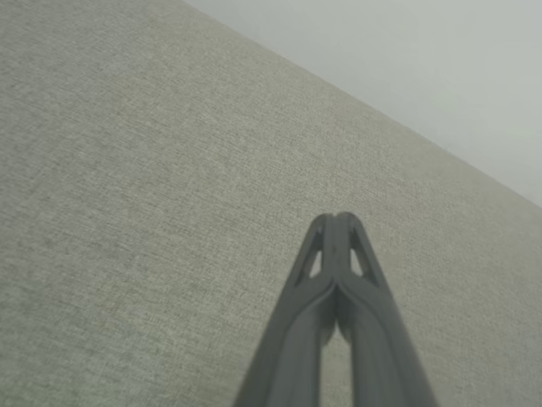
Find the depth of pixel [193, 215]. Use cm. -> roughly 23.3 cm
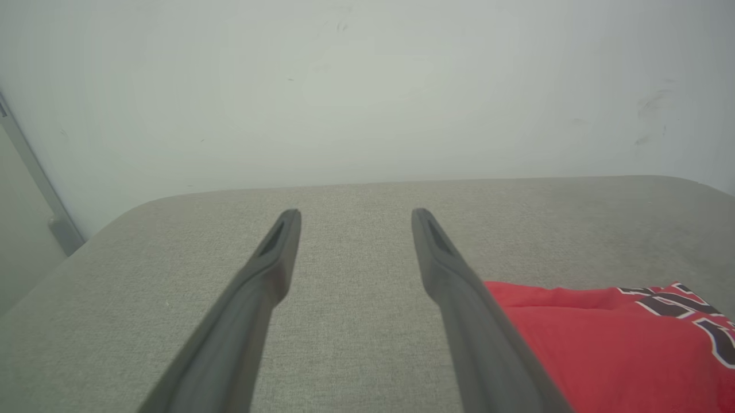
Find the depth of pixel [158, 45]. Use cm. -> roughly 53.3 cm
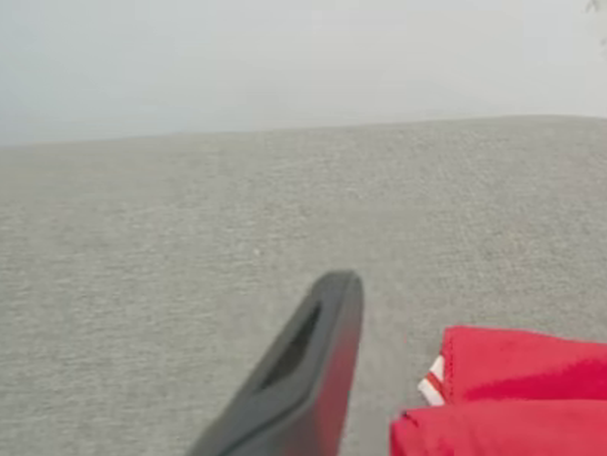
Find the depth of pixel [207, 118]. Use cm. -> roughly 60.2 cm
